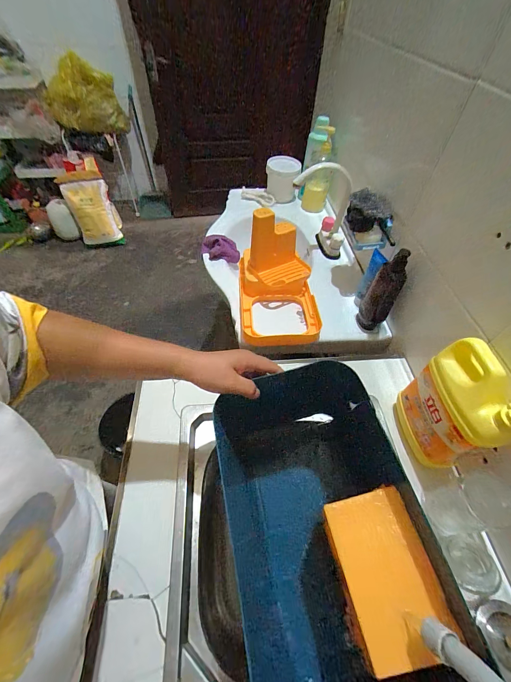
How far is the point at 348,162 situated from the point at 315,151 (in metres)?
0.132

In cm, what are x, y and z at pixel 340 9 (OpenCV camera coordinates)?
(20.1, -78.7, 68.0)

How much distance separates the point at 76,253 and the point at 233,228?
174.5 centimetres

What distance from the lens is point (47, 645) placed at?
0.214 metres

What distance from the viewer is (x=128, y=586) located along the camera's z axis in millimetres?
408

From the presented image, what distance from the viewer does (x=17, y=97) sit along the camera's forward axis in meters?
1.861

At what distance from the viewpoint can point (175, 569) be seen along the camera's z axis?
0.423 metres

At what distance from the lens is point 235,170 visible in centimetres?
197.6

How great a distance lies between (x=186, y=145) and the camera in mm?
1910

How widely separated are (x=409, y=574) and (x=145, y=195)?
2.855 metres

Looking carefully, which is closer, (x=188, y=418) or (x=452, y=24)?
(x=188, y=418)

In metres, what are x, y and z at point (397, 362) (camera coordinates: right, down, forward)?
(0.325, 0.050, 0.657)

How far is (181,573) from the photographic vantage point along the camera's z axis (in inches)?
16.64

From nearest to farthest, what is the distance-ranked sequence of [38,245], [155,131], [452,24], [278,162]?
[452,24] < [278,162] < [155,131] < [38,245]

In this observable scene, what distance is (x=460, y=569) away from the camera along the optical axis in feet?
1.364

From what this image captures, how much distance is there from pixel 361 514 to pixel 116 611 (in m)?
0.360

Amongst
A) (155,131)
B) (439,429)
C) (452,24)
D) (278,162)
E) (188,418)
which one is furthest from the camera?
(155,131)

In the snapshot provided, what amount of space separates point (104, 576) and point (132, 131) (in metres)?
2.471

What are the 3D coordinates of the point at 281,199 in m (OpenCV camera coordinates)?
(0.104, -0.569, 1.154)

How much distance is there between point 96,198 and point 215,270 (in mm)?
1565

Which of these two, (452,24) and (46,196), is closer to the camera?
(452,24)

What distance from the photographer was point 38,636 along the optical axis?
0.676 ft
